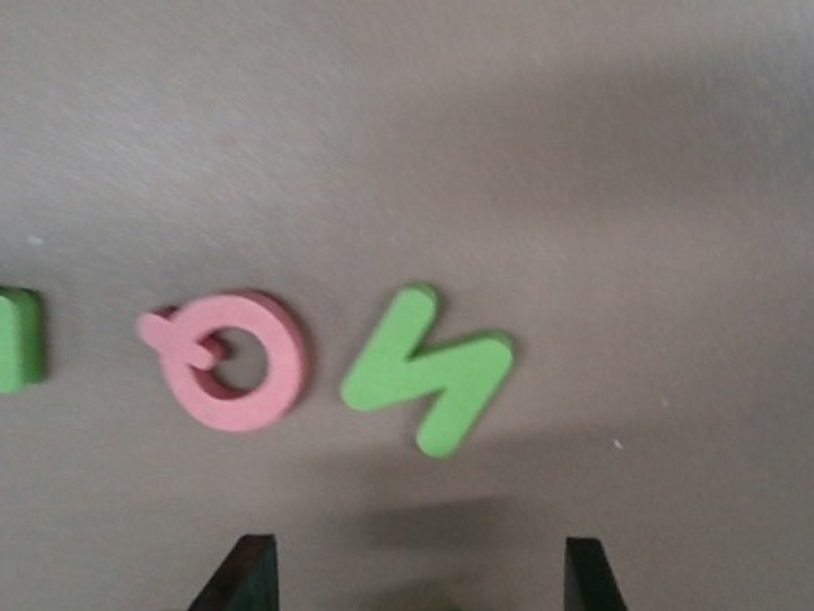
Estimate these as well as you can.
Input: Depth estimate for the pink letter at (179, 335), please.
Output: 17.0 cm.
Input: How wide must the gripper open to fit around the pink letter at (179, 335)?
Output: Just about 3.4 cm.
